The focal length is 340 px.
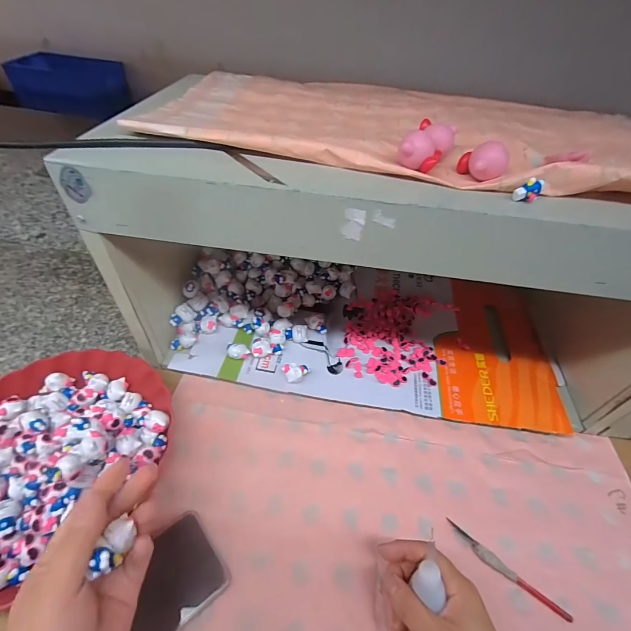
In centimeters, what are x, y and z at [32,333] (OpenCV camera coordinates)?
(-41.4, 2.7, 49.5)

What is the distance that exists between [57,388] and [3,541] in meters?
0.16

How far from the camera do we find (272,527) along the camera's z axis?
0.34 meters

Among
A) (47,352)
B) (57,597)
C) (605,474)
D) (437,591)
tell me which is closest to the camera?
(57,597)

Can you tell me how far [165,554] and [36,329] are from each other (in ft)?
1.21

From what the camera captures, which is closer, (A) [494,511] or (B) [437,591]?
(B) [437,591]

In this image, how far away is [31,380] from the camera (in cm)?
40.8

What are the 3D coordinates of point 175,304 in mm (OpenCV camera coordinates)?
(-192, -15, 462)

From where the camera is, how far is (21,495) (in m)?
0.32

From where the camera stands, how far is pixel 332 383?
451mm

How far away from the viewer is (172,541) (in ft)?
1.43

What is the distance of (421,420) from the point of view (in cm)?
42.9

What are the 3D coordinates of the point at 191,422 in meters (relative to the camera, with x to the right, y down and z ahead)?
(-0.148, 0.127, 0.403)

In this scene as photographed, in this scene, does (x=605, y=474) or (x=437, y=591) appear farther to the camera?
(x=605, y=474)

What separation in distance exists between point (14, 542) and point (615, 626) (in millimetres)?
549

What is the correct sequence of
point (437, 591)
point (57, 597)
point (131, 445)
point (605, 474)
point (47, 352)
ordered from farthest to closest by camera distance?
point (47, 352) → point (605, 474) → point (131, 445) → point (437, 591) → point (57, 597)

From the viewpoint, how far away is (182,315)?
459mm

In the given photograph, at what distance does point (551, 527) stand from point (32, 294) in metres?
0.77

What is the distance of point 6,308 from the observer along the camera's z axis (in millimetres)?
523

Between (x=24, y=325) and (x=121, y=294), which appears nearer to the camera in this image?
(x=121, y=294)

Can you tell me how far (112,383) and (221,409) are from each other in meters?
0.14

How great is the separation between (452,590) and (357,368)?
252mm

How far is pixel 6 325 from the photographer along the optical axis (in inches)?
19.83
